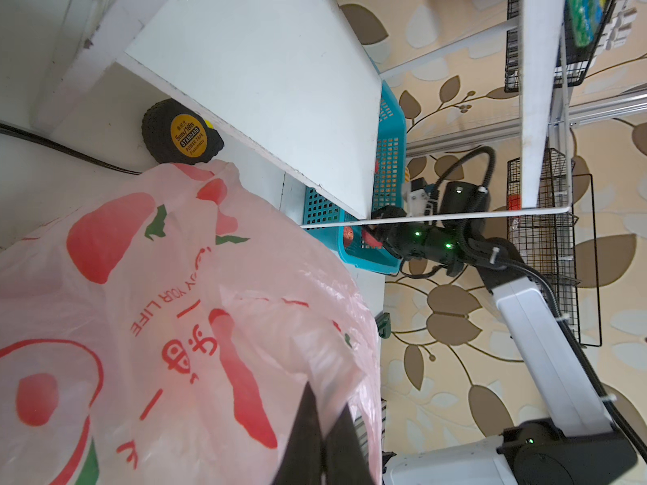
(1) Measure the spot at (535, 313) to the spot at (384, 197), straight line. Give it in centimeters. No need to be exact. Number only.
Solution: 37
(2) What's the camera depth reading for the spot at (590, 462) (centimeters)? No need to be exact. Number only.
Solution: 30
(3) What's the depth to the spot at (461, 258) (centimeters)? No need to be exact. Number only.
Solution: 41
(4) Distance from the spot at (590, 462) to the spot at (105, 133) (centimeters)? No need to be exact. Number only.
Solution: 60
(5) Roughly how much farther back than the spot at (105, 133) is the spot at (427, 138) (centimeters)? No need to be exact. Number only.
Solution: 58
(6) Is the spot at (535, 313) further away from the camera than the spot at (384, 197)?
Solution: no
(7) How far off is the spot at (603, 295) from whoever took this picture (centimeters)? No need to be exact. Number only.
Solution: 58
